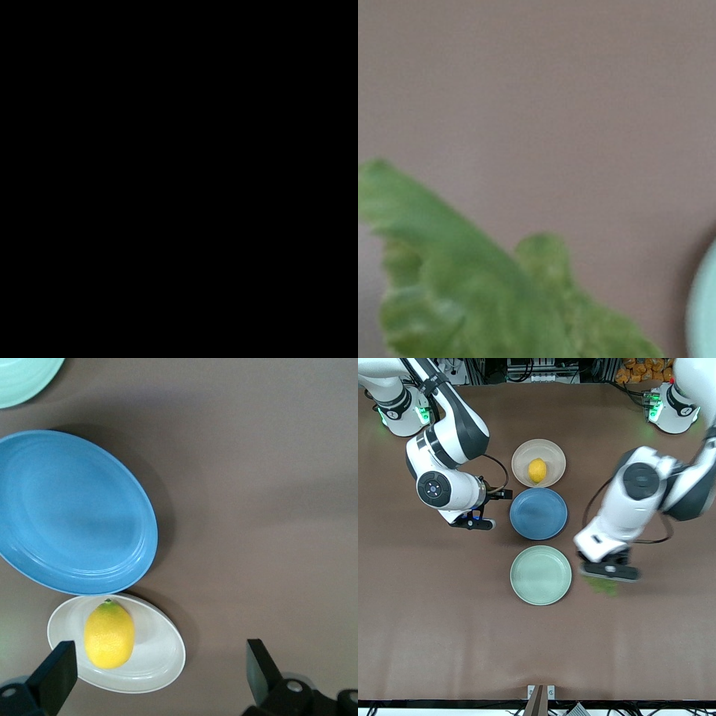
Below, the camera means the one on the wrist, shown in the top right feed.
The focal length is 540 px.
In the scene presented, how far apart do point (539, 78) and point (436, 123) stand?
80 millimetres

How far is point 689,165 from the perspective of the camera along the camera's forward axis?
372mm

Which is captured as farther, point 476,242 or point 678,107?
point 678,107

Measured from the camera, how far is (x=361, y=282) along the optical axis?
1.262ft

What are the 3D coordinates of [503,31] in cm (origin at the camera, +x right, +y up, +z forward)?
(-2.2, 10.5, 39.8)

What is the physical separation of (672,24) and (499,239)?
198mm

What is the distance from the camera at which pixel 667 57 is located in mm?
384

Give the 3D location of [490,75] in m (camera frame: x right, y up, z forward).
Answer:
(-0.032, 0.073, 0.395)

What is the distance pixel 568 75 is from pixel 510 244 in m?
0.126

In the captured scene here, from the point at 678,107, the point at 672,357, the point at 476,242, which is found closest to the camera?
the point at 476,242

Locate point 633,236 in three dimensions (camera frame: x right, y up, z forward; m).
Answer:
(0.068, -0.041, 0.369)

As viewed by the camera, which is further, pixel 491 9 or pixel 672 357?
pixel 491 9

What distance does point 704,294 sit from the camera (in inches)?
13.70

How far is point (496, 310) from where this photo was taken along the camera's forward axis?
141 millimetres

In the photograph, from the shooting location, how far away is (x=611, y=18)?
392 mm

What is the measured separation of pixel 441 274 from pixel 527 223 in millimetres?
239

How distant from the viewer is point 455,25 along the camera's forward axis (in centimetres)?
40.2

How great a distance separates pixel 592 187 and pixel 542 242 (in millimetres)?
208

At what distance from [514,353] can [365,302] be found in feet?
0.885

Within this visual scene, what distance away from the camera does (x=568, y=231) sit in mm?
374

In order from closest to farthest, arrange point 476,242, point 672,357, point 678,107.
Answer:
point 476,242, point 672,357, point 678,107

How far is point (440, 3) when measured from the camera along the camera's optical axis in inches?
15.97
